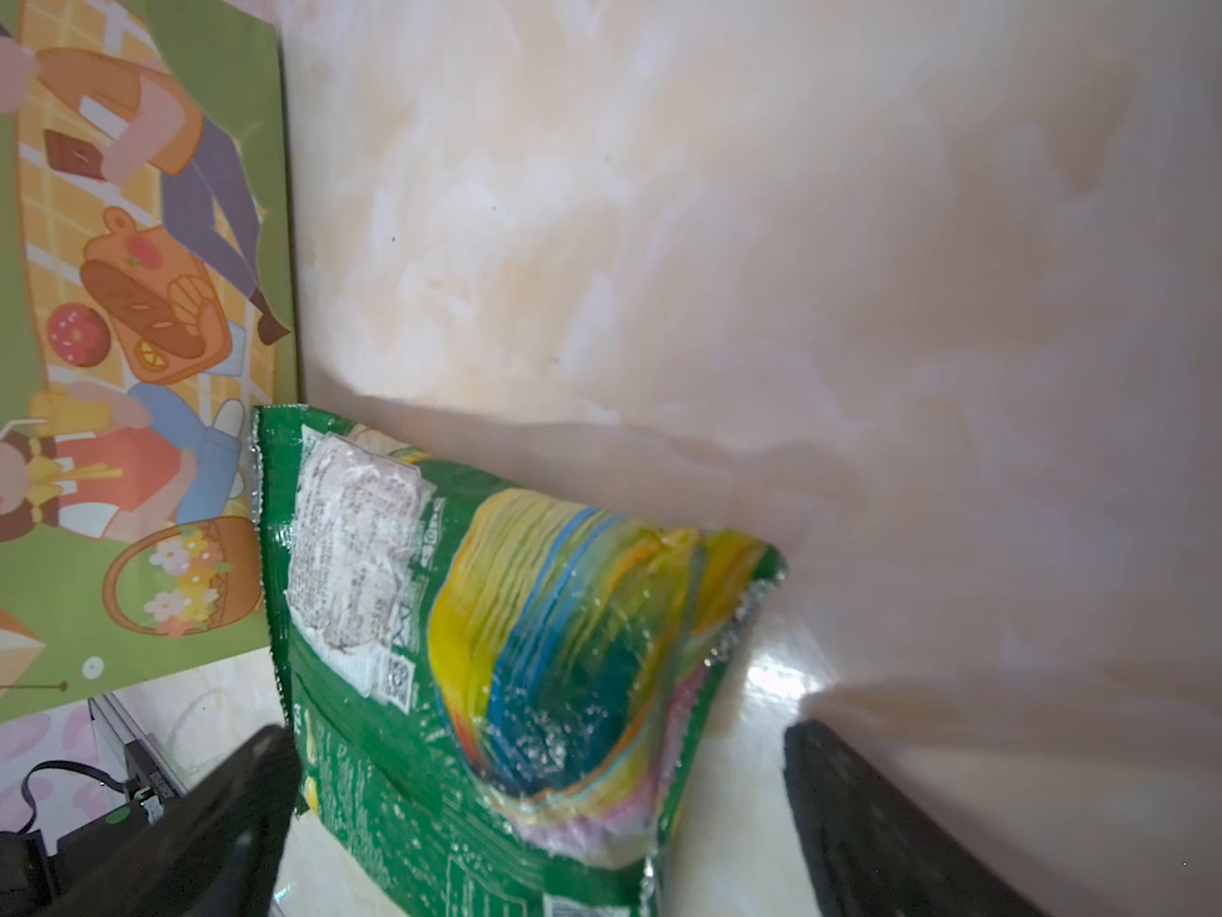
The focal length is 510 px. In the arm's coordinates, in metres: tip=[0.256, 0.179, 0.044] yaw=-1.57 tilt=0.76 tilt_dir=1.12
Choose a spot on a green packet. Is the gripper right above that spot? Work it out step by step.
Green packet: pixel (503, 632)
Going straight down, the gripper lands at: (537, 750)
Error right in the picture ~ -0.010 m
Error up in the picture ~ 0.018 m
Picture right, in the arm's axes = (cos(yaw), sin(yaw)) = (cos(-1.57), sin(-1.57)) = (0.001, -1.000)
Picture up, in the arm's axes = (-sin(yaw), cos(yaw)) = (1.000, 0.001)
Move = error right * picture right + error up * picture up = -0.010 * (0.001, -1.000) + 0.018 * (1.000, 0.001) = (0.018, 0.010) m
New position = tip + move = (0.256, 0.179) + (0.018, 0.010) = (0.274, 0.189) m
Distance to move = sqrt(0.018**2 + 0.010**2) = 0.021 m
Lined up (within 0.02 m)? 0.021 >= 0.02, so no
